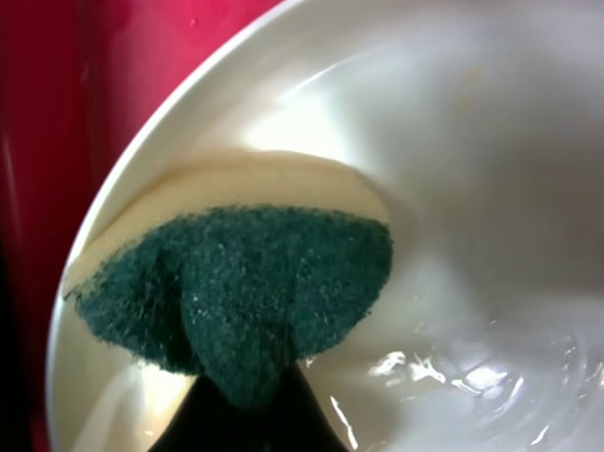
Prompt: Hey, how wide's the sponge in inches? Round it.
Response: 2

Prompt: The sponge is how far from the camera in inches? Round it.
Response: 3

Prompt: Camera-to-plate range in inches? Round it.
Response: 3

